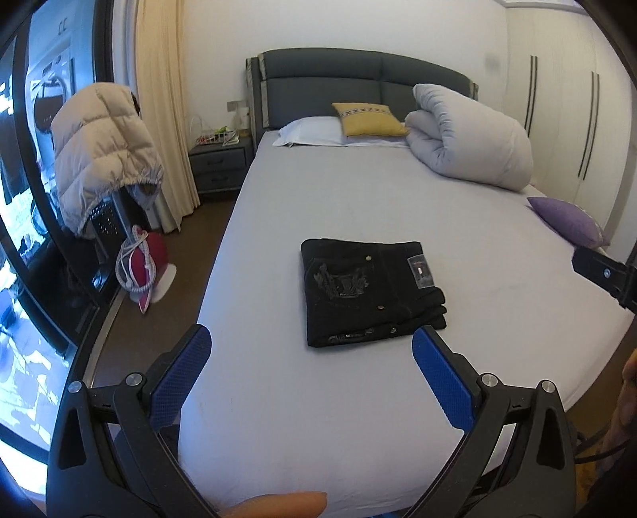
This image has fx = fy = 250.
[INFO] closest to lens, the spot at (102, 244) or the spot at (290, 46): The spot at (102, 244)
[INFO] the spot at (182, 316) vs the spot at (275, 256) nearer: The spot at (275, 256)
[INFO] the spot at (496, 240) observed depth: 61.1 centimetres
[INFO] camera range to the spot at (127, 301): 107.7 centimetres
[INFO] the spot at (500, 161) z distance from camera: 82.2 centimetres
